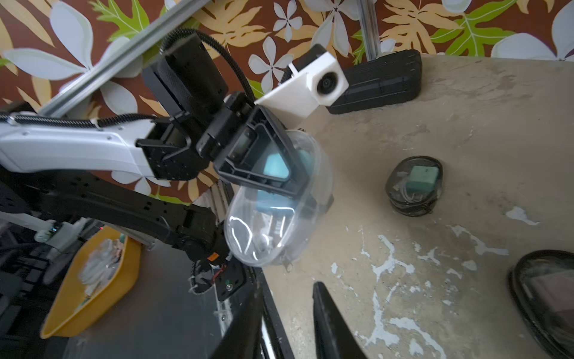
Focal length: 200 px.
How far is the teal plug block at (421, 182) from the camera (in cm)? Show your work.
Actual span ≈ 4.6 cm
Opposite edges: (421, 192), (423, 166)
Span in pixels = √((423 − 421)² + (192 − 166)²) = 26 px
Distance = focal length × actual span ÷ span in pixels = 200 × 4.6 ÷ 26 = 35.4 cm
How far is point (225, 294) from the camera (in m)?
0.430
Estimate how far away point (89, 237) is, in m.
1.008
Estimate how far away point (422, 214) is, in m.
0.341
